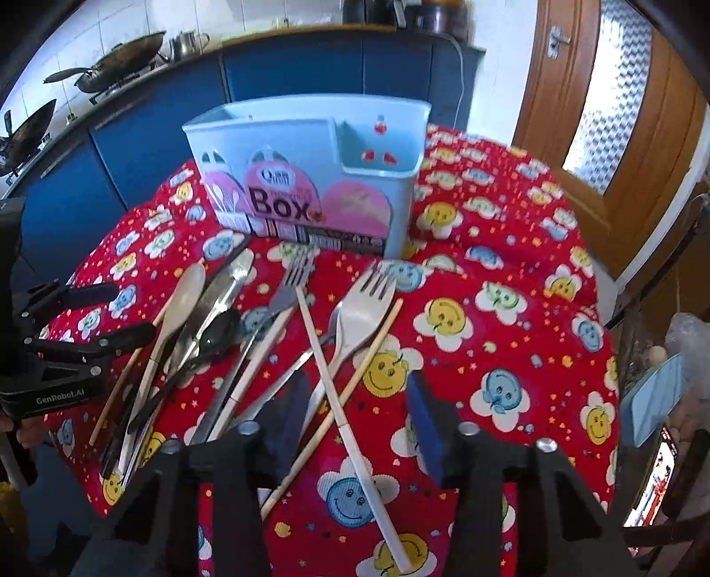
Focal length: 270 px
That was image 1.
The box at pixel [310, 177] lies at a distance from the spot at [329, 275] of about 2.8 inches.
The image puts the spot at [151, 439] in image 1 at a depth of 5.0 inches.
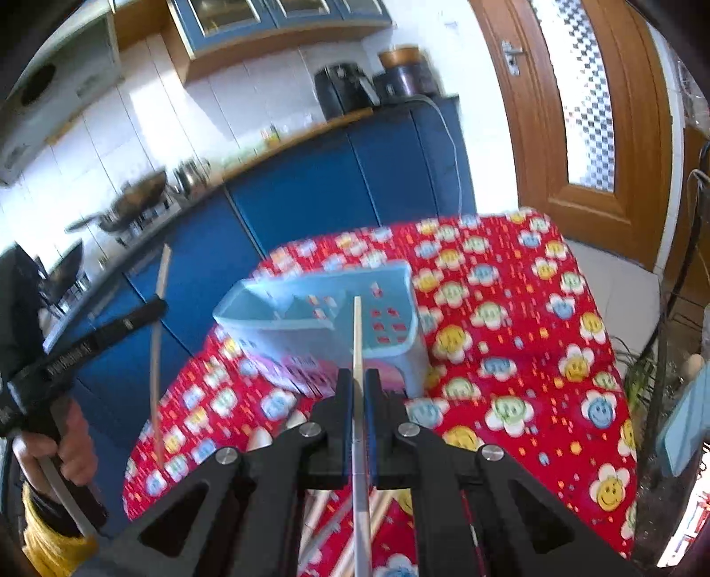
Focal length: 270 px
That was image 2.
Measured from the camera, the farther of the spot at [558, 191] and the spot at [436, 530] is the spot at [558, 191].
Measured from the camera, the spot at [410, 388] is 9.2 inches away.
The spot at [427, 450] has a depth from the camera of 2.7 inches.
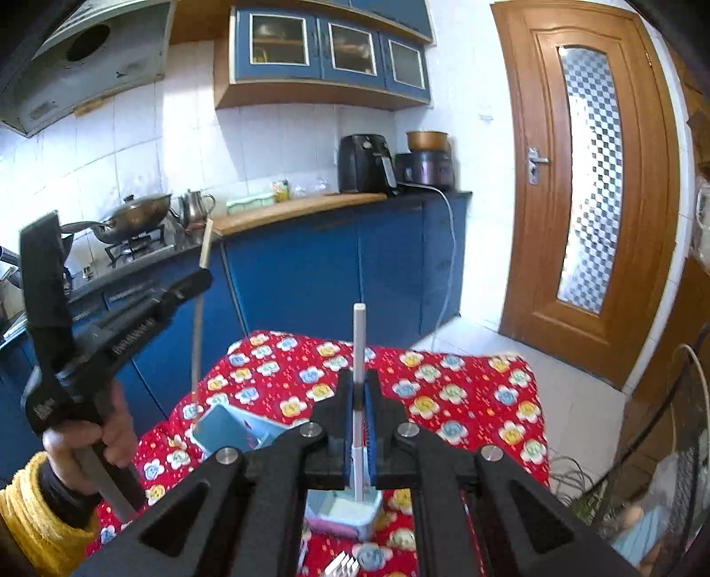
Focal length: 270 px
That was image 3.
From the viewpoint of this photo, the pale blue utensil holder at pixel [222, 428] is 10.2 inches away.
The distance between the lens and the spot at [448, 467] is 2.4 inches.
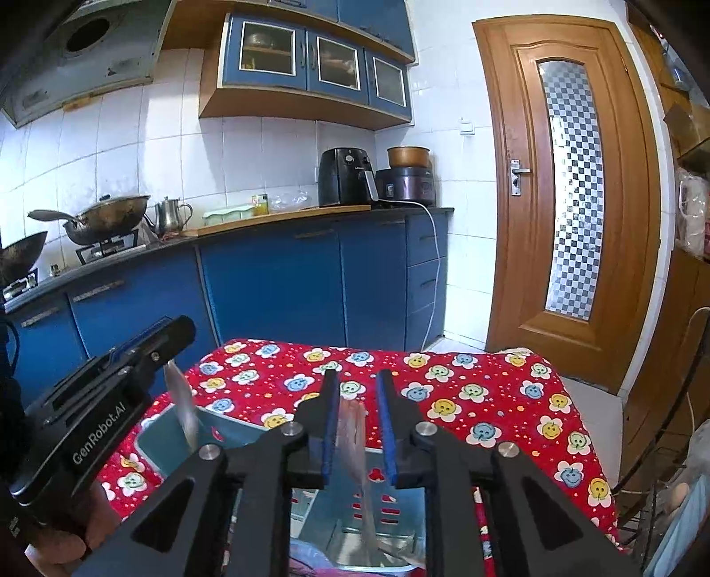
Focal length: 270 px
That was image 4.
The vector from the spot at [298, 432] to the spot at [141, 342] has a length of 4.2 inches.
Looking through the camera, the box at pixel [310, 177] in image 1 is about 6.4 inches away.
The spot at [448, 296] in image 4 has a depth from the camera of 60.9 inches.
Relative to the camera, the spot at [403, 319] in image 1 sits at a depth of 6.8 inches.
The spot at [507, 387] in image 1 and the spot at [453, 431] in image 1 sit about 3.5 inches from each other.
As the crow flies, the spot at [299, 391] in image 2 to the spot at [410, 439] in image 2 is 9.3 inches.
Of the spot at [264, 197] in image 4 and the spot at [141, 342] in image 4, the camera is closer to the spot at [141, 342] in image 4.
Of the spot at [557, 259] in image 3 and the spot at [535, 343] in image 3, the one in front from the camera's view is the spot at [557, 259] in image 3.
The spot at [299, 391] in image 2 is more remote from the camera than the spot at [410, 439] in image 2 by 8.5 inches.
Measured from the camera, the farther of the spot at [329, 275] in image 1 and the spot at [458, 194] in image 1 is the spot at [458, 194] in image 1.
